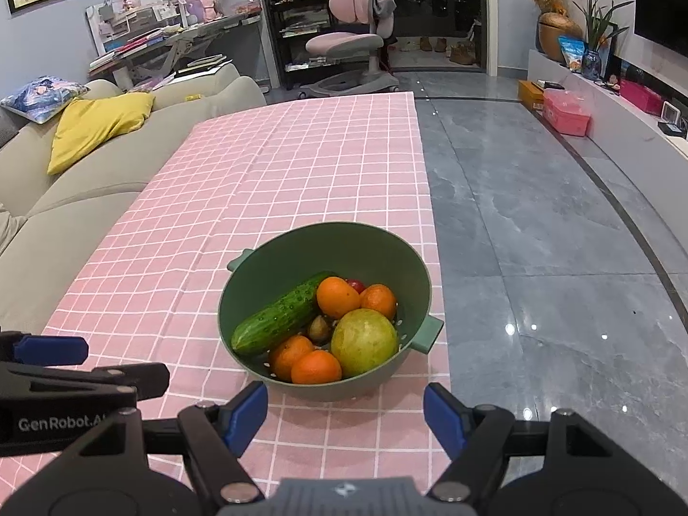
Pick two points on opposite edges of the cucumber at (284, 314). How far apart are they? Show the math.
Physical size ≈ 3.5 cm
Edge pixels: (275, 300), (296, 332)
Size in pixels = √((296 - 275)² + (332 - 300)²) = 38 px
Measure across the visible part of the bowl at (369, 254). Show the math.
Physical size ≈ 19.0 cm
Edge pixels: (223, 342), (430, 282)
Size in pixels = √((430 - 223)² + (342 - 282)²) = 216 px
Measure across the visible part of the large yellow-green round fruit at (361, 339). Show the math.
Physical size ≈ 5.7 cm
Edge pixels: (333, 354), (392, 324)
Size in pixels = √((392 - 333)² + (354 - 324)²) = 66 px
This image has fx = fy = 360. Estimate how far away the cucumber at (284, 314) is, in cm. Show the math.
Distance = focal length × physical size / size in pixels = 360 × 3.5 / 38 = 33.2 cm
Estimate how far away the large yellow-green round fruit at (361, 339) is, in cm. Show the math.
Distance = focal length × physical size / size in pixels = 360 × 5.7 / 66 = 31.1 cm
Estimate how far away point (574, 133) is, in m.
1.453
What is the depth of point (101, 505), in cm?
4.5
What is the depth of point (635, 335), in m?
0.729
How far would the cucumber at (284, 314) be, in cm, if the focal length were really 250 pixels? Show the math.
Distance = focal length × physical size / size in pixels = 250 × 3.5 / 38 = 23.0 cm
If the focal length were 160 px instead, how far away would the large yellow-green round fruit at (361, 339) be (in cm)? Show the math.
Distance = focal length × physical size / size in pixels = 160 × 5.7 / 66 = 13.8 cm
